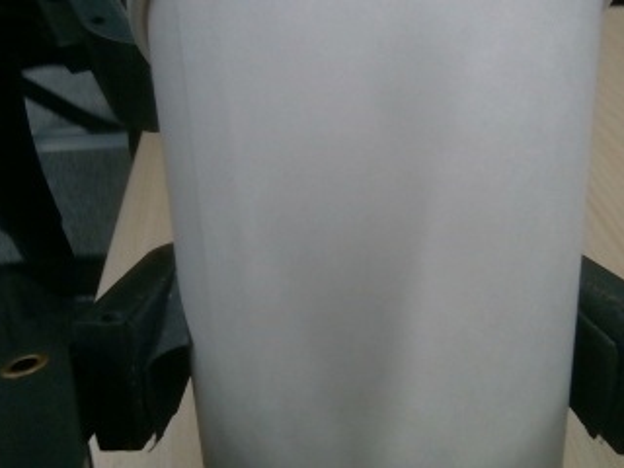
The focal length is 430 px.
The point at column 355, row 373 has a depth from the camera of 57 mm.
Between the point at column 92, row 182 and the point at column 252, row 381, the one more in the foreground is the point at column 252, row 381.
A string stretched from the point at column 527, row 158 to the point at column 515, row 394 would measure 34 mm.
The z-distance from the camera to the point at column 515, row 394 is 62 mm.
